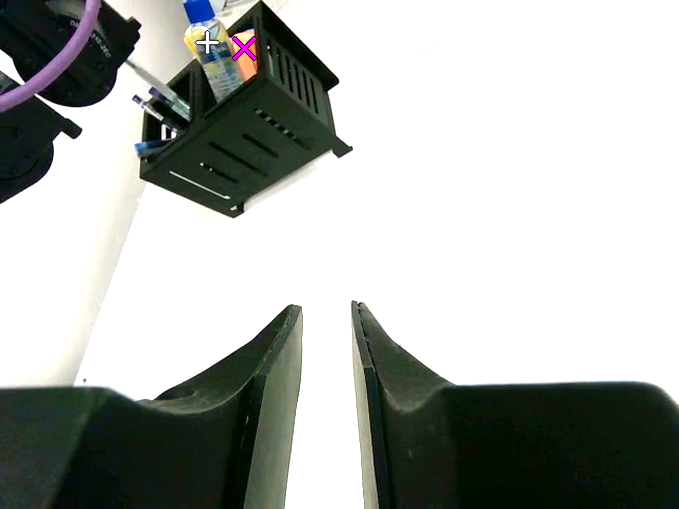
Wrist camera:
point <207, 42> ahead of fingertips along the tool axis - 11.8 in
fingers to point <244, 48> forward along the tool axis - 11.9 in
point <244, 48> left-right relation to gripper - left
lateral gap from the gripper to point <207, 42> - 4.4 in left
